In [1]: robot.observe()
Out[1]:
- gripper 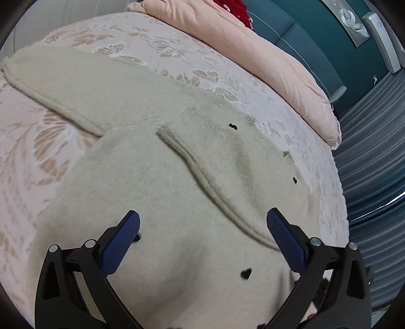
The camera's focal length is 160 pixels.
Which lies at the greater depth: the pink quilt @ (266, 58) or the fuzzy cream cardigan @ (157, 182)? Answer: The pink quilt.
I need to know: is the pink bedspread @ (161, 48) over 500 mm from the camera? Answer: Nope.
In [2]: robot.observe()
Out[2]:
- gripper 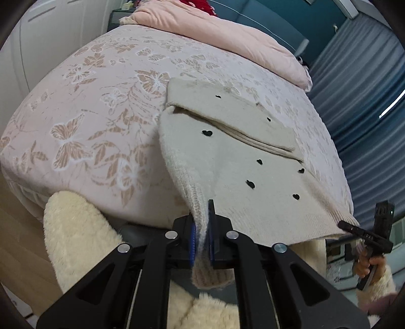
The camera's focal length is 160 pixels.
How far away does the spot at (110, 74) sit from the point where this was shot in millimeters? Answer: 356 mm.
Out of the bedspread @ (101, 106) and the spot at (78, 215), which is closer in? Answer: The spot at (78, 215).
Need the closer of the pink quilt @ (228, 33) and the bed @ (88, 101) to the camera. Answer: The bed.
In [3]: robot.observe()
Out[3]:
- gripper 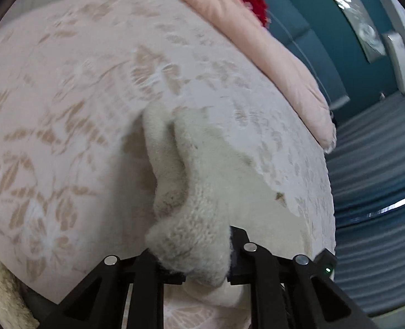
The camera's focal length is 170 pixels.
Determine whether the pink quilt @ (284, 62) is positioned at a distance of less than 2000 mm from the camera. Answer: Yep.
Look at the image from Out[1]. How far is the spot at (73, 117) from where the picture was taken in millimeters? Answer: 152 mm.
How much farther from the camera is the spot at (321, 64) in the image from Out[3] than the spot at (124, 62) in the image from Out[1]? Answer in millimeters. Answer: 1042 mm.
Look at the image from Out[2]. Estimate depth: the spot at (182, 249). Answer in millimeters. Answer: 74 mm.
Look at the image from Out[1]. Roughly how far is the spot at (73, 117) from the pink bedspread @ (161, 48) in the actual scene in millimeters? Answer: 335 mm.
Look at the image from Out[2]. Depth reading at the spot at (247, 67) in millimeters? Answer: 827 mm.
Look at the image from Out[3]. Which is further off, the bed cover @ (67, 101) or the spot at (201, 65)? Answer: The spot at (201, 65).
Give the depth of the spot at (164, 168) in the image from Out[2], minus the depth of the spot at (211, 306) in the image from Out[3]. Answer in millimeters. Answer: 111 mm.
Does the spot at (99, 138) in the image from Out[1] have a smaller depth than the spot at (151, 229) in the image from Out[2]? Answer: Yep.
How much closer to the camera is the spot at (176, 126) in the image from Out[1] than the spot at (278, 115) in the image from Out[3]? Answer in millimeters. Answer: 449 mm.
